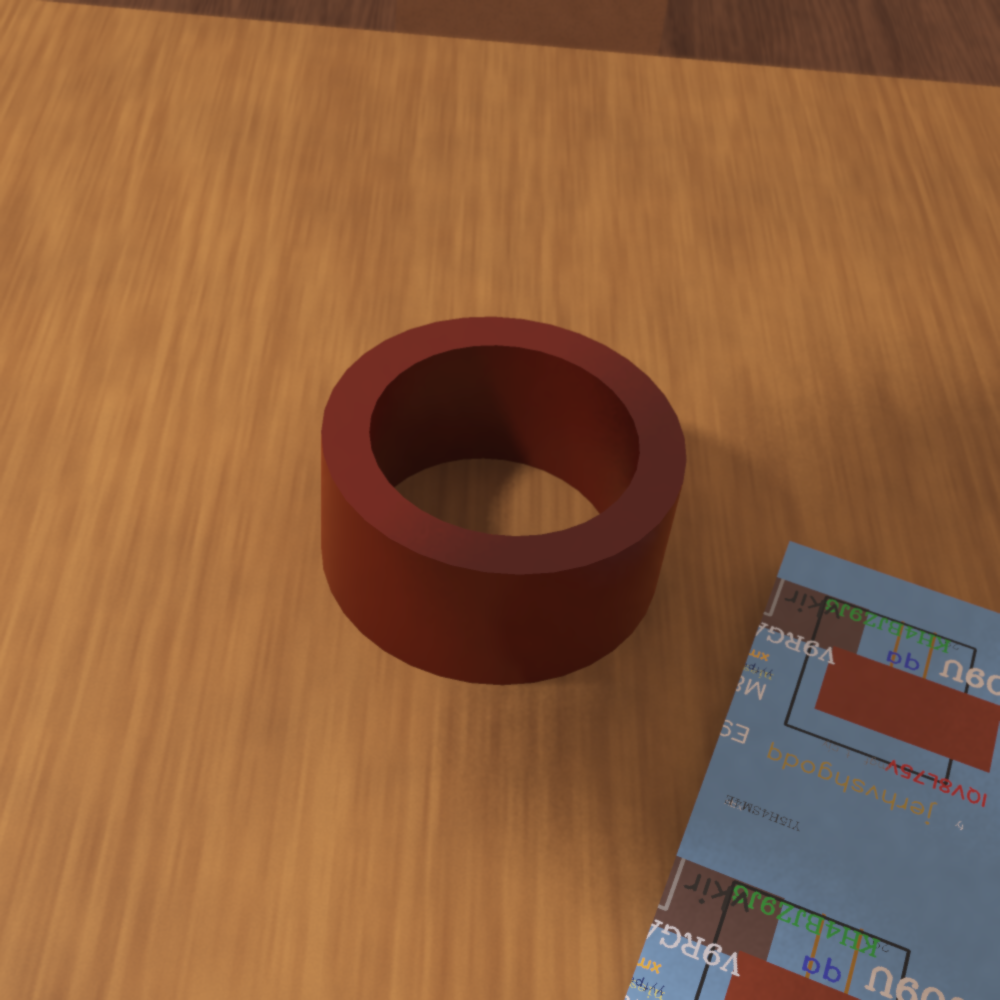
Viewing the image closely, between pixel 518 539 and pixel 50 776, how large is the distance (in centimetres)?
13.5

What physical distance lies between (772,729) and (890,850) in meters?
0.044

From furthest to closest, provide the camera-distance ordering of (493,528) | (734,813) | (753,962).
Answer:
(493,528), (734,813), (753,962)

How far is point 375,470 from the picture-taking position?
39.9 cm

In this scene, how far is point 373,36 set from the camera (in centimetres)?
64.7

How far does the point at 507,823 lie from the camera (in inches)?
15.09

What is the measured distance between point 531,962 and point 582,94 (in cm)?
39.5

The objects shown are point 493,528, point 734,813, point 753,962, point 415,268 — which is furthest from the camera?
point 415,268

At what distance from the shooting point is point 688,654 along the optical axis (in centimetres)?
42.7

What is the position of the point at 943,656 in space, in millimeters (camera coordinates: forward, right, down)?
(418, 126, 44)

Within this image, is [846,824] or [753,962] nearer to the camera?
[753,962]

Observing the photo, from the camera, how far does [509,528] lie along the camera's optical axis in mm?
454

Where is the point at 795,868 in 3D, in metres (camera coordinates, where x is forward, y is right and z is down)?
(0.367, 0.073, 0.092)

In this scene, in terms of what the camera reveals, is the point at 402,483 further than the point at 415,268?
No

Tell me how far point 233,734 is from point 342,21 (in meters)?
1.917

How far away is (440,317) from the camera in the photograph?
52.0cm

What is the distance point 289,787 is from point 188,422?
14.1 cm

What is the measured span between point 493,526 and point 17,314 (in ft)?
0.601

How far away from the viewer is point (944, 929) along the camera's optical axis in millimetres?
359

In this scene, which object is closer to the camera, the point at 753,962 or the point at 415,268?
the point at 753,962

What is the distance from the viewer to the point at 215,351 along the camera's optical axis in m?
0.498

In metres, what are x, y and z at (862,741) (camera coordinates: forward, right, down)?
(0.395, 0.097, 0.065)

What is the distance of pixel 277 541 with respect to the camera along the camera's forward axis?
1.451 feet
